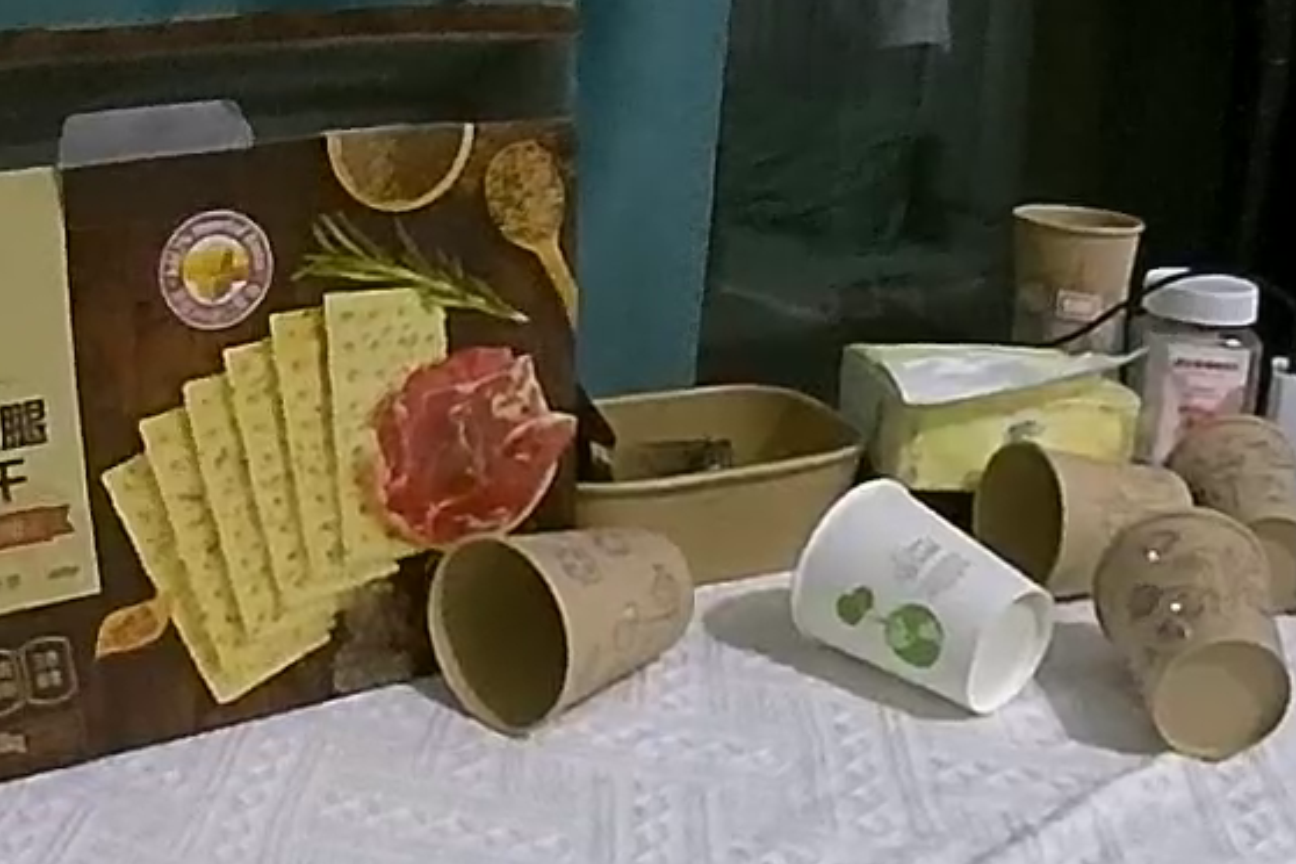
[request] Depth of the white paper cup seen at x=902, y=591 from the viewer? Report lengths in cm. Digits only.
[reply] 54
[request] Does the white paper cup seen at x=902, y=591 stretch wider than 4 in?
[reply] no
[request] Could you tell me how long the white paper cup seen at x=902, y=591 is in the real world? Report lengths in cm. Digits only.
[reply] 10
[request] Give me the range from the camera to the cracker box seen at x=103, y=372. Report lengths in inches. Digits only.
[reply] 17
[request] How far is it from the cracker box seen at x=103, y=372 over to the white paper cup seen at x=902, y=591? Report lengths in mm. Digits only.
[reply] 301
